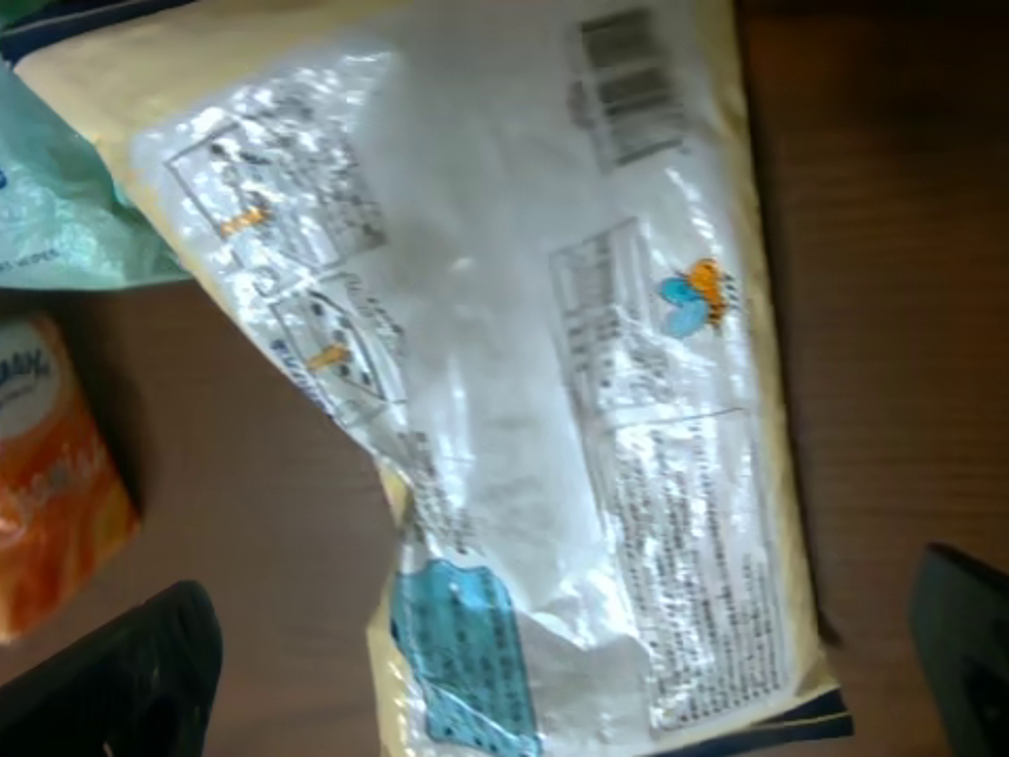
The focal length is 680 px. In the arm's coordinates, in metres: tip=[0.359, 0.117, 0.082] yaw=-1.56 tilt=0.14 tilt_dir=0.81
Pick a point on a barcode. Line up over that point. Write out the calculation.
Barcode: at (625, 55)
Where the gripper would land: (569, 458)
Gap right in the image ~ 0.009 m
Gap up in the image ~ 0.078 m
Image right, in the arm's axes = (cos(yaw), sin(yaw)) = (cos(-1.56), sin(-1.56)) = (0.011, -1.000)
Image up, in the arm's axes = (-sin(yaw), cos(yaw)) = (1.000, 0.011)
Move = gap right * image right + gap up * image up = 0.009 * (0.011, -1.000) + 0.078 * (1.000, 0.011) = (0.078, -0.008) m
New position = tip + move = (0.359, 0.117) + (0.078, -0.008) = (0.437, 0.109) m
Length of the move = sqrt(0.078**2 + (-0.008)**2) = 0.078 m
Lined up before moving (within 0.02 m)? 0.078 >= 0.02, so no
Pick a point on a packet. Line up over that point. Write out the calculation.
Packet: at (5, 512)
Where the gripper would land: (569, 458)
Gap right in the image ~ -0.136 m
Gap up in the image ~ -0.021 m
Image right, in the arm's axes = (cos(yaw), sin(yaw)) = (cos(-1.56), sin(-1.56)) = (0.011, -1.000)
Image up, in the arm's axes = (-sin(yaw), cos(yaw)) = (1.000, 0.011)
Move = gap right * image right + gap up * image up = -0.136 * (0.011, -1.000) + (-0.021) * (1.000, 0.011) = (-0.022, 0.136) m
New position = tip + move = (0.359, 0.117) + (-0.022, 0.136) = (0.337, 0.253) m
Length of the move = sqrt((-0.022)**2 + 0.136**2) = 0.138 m
Lined up before moving (within 0.02 m)? 0.138 >= 0.02, so no
